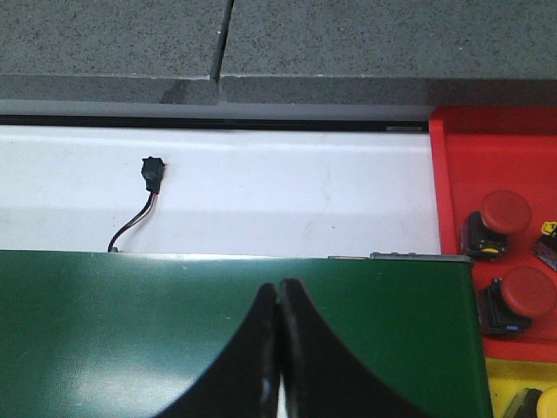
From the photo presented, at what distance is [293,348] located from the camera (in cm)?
8.0

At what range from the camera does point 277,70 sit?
0.406 meters

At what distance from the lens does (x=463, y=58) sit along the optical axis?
393 mm

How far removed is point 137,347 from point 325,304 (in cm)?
14.5

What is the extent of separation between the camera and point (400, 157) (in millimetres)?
459

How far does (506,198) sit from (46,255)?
1.241ft

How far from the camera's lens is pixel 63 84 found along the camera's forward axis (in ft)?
1.440

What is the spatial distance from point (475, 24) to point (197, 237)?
1.114 ft

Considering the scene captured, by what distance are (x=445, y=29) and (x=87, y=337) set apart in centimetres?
41.4

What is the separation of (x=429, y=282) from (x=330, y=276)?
0.074m

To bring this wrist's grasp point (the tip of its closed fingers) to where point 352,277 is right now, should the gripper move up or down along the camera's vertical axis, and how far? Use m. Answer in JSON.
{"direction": "down", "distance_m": 0.029}

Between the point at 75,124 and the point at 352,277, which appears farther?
the point at 75,124

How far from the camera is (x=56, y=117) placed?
519mm

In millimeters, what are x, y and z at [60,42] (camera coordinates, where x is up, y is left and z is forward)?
(163, 224, 449)

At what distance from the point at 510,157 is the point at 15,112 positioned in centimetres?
56.3

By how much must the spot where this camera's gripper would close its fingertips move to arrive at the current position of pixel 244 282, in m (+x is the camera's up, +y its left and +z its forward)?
(-0.034, 0.028, 0.220)

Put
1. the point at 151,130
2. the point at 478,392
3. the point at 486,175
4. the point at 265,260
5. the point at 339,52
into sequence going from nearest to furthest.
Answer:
the point at 478,392, the point at 265,260, the point at 339,52, the point at 486,175, the point at 151,130

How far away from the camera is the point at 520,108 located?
42.2 cm

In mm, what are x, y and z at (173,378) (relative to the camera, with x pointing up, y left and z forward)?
(-129, 74, 311)

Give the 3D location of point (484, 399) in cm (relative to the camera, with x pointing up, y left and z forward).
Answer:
(-13.4, -13.9, 28.8)

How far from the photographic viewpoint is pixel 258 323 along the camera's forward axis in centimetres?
8.8

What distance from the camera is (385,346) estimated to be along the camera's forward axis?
1.009ft

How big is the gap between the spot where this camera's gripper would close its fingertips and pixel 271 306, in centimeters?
2.2

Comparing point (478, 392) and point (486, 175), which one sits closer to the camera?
point (478, 392)

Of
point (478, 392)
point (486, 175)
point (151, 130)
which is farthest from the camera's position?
point (151, 130)

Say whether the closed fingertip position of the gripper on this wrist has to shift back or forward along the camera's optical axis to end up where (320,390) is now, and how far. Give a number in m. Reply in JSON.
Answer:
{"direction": "back", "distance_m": 0.051}

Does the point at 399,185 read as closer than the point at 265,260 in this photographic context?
No
